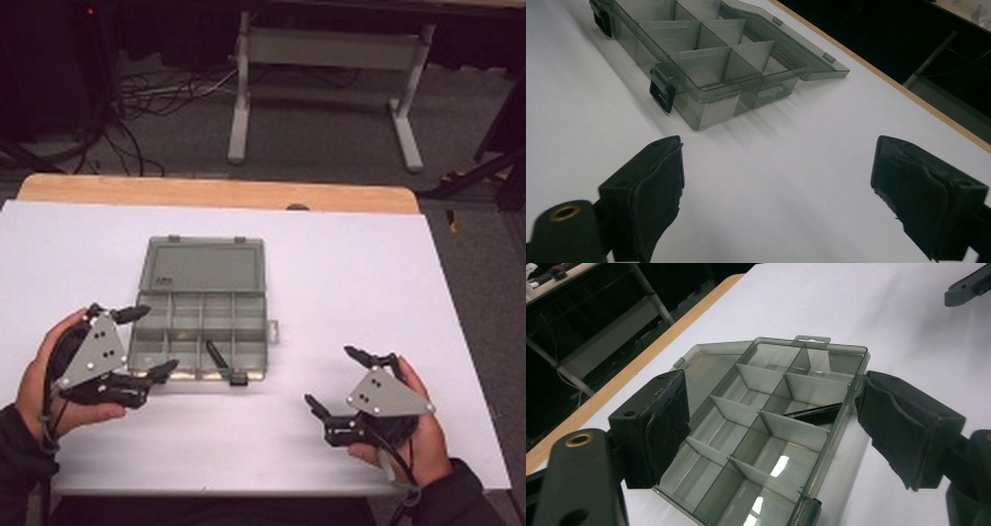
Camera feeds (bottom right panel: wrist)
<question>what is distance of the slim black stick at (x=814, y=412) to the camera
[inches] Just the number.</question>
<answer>8.8</answer>
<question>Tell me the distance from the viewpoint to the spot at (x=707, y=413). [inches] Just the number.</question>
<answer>9.9</answer>
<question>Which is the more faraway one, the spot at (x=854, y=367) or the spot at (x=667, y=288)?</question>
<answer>spot at (x=667, y=288)</answer>
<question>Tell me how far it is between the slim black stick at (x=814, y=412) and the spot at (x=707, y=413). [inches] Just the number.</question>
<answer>4.3</answer>
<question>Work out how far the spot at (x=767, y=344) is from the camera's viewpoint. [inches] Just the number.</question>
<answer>11.2</answer>
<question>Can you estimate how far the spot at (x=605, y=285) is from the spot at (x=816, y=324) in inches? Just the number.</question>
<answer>68.3</answer>
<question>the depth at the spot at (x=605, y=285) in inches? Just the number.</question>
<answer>61.0</answer>
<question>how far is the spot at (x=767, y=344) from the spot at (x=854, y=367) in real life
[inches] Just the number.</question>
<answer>4.0</answer>
